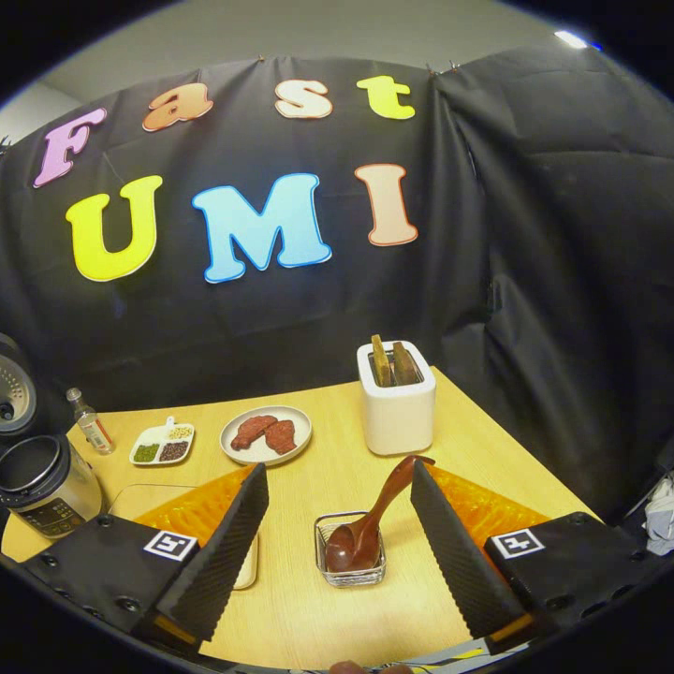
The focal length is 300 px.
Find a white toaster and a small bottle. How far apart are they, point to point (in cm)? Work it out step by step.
White toaster: pixel (397, 404), depth ≈ 47.5 cm
Small bottle: pixel (92, 423), depth ≈ 50.7 cm
Difference across the image ≈ 68.1 cm
Depth difference = 50.7 - 47.5 = 3.2 cm
Straight-line distance = sqrt(difference across the image^2 + depth difference^2) = sqrt(68.1^2 + 3.2^2) = 68.2 cm
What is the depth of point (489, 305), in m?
0.923
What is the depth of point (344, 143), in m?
0.755
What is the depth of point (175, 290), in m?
0.754
